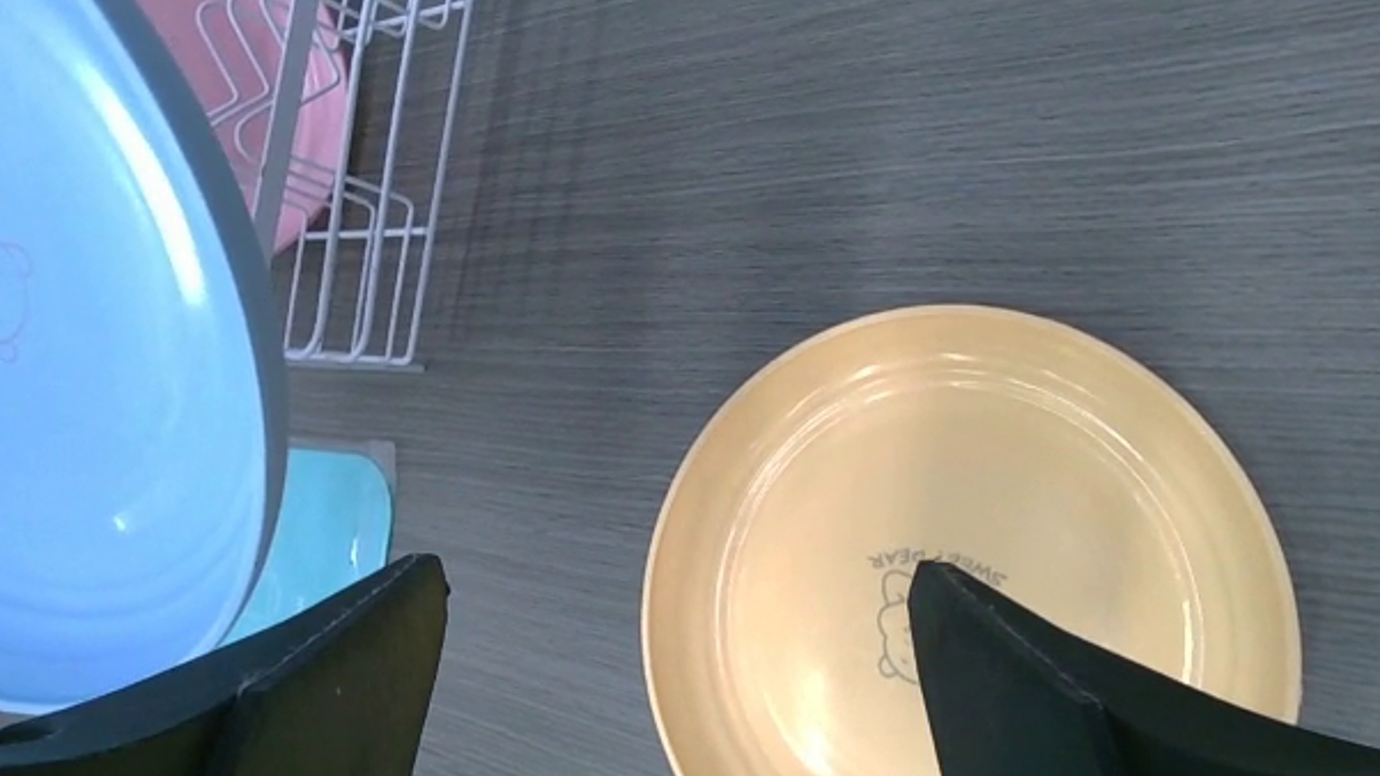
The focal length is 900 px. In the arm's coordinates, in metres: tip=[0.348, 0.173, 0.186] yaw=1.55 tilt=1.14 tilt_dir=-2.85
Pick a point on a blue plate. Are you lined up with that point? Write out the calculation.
Blue plate: at (118, 357)
Going straight down, the gripper lands at: (974, 603)
Offset right in the image ≈ -0.108 m
Offset up in the image ≈ 0.045 m
Image right, in the arm's axes = (cos(yaw), sin(yaw)) = (cos(1.55), sin(1.55)) = (0.021, 1.000)
Image up, in the arm's axes = (-sin(yaw), cos(yaw)) = (-1.000, 0.021)
Move = offset right × image right + offset up × image up = -0.108 × (0.021, 1.000) + 0.045 × (-1.000, 0.021) = (-0.047, -0.107) m
New position = tip + move = (0.348, 0.173) + (-0.047, -0.107) = (0.301, 0.066) m
Length of the move = √((-0.047)² + (-0.107)²) = 0.117 m
Lined up (within 0.02 m)? 0.117 ≥ 0.02, so no
